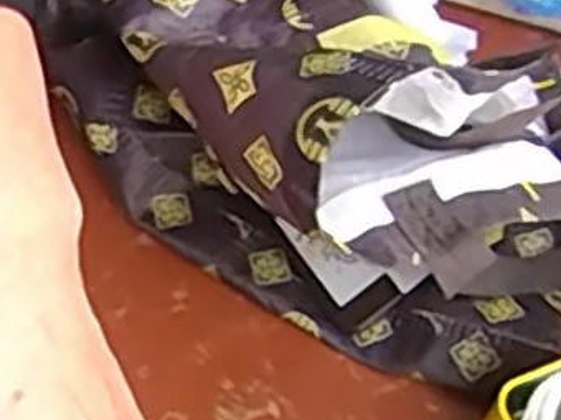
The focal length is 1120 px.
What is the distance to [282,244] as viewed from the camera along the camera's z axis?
52.8 cm

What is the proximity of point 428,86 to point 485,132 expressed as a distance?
0.215 feet

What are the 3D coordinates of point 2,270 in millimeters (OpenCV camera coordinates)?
(-76, 17, 307)

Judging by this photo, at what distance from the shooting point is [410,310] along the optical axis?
0.51m

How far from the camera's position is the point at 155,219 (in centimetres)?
53.4

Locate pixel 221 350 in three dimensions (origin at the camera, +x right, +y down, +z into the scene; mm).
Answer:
(-27, 64, 513)

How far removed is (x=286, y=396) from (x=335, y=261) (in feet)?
0.21

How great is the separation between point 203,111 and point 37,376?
0.14 metres

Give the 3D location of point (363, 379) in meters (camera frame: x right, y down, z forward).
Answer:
(0.038, 0.077, 0.510)

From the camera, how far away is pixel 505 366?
0.49m

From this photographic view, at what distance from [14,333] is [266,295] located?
226 mm

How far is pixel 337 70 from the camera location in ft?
1.28

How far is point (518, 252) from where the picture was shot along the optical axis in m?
0.54

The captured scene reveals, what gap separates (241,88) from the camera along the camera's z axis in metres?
0.40

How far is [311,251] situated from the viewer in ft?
1.70

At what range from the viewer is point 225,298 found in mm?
528
